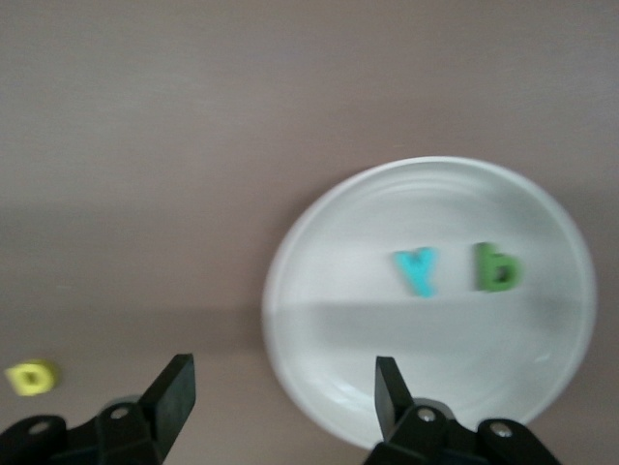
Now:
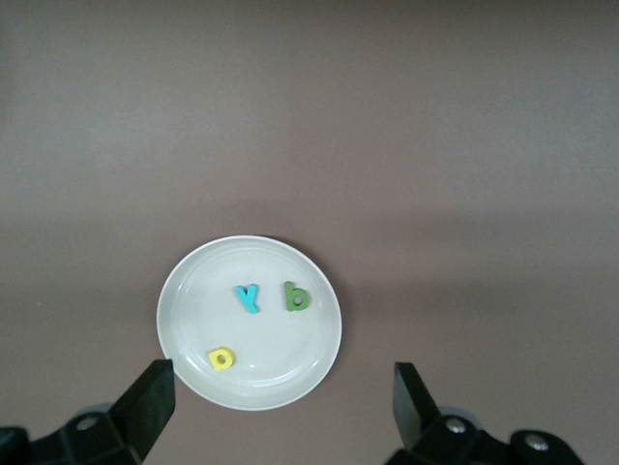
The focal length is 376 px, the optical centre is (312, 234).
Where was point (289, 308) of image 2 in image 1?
[486, 288]
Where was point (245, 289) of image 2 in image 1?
[411, 256]
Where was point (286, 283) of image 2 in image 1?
[482, 245]
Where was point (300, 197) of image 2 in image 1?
[512, 93]
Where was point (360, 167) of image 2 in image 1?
out of view
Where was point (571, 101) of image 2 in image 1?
out of view
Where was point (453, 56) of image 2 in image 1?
out of view
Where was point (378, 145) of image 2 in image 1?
out of view
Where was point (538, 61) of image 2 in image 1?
out of view
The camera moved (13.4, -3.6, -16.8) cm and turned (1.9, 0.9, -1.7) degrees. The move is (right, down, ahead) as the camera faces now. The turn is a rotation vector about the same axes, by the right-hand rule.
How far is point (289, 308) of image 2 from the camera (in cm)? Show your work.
In image 1: (486, 288)
Lens distortion: small
Without the rotation = (486, 288) rotated by (-1.9, -0.9, 1.7) degrees = (478, 305)
Shift in x = 478 - 289 = 189 px
Pixels from centre = 478 - 312 = 166 px
Depth = (focal length * move right - pixels from centre * move ahead) / shift = (376 * 13.4 - 166 * (-16.8)) / 189 = (5038.4 - (-2788.8)) / 189 = 7827.2 / 189 = 41.4 cm
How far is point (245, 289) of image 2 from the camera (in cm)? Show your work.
In image 1: (411, 256)
Lens distortion: small
Without the rotation = (411, 256) rotated by (-1.9, -0.9, 1.7) degrees = (404, 271)
Shift in x = 404 - 245 = 159 px
Pixels from centre = 404 - 312 = 92 px
Depth = (focal length * move right - pixels from centre * move ahead) / shift = (376 * 13.4 - 92 * (-16.8)) / 159 = (5038.4 - (-1545.6)) / 159 = 6584 / 159 = 41.4 cm
